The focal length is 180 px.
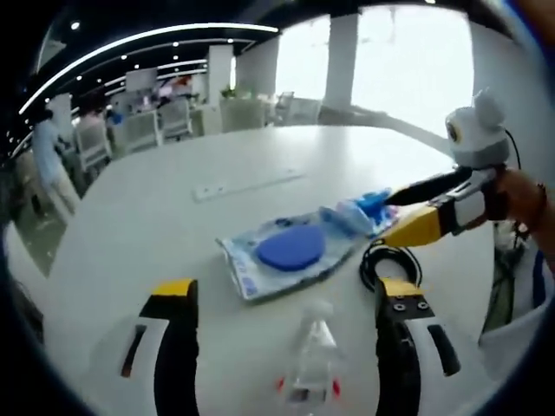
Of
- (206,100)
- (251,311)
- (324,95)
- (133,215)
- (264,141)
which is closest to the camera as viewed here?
(251,311)

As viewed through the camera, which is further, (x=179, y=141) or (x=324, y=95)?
(x=324, y=95)

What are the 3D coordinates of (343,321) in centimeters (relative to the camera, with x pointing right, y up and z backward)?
(7.2, -14.4, -18.1)

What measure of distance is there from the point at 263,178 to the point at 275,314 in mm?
340

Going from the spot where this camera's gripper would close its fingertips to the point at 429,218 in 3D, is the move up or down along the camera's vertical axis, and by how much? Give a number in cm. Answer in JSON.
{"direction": "up", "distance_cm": 3.9}

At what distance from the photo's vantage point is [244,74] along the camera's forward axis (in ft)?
15.068

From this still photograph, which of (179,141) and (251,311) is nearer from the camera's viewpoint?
(251,311)

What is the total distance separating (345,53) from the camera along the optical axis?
6.673 ft

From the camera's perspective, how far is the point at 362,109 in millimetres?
2216

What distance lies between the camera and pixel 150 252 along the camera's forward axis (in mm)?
241

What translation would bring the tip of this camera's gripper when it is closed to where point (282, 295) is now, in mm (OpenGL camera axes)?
(0, -66, -90)

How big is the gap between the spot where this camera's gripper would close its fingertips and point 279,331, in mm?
107

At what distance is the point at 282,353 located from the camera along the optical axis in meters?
0.150

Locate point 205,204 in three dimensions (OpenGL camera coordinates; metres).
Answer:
(-0.168, -0.001, -0.365)

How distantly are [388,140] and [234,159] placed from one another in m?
1.041

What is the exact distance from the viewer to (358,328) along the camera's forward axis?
0.564ft

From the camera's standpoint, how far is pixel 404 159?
75.5cm

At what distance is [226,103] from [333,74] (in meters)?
1.949

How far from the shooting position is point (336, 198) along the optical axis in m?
0.412

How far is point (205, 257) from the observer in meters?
0.252

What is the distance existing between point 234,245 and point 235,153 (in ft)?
1.450

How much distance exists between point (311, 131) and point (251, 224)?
0.841 metres

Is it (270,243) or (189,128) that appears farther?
(189,128)

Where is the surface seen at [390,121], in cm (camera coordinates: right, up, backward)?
(136.4, 105.3, -191.6)

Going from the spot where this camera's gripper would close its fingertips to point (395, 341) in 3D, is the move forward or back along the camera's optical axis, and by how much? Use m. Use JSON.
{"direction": "back", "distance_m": 0.074}

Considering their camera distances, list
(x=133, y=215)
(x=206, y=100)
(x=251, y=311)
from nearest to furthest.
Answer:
1. (x=251, y=311)
2. (x=133, y=215)
3. (x=206, y=100)

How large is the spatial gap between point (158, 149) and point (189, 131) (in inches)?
80.68
